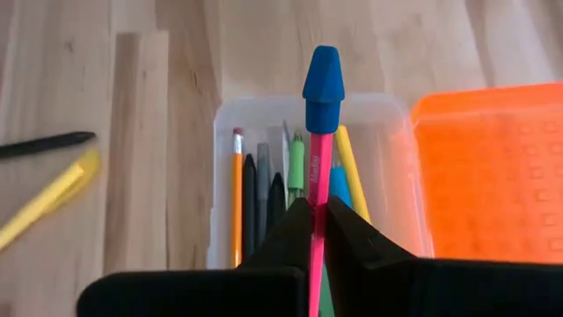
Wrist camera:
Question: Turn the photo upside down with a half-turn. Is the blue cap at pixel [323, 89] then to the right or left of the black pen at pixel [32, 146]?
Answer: Left

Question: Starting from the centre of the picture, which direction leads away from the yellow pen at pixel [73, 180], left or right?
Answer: Right

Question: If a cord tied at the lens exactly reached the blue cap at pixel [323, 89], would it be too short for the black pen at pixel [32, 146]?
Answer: Yes

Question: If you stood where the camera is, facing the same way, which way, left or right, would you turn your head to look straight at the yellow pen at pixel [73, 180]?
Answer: Left

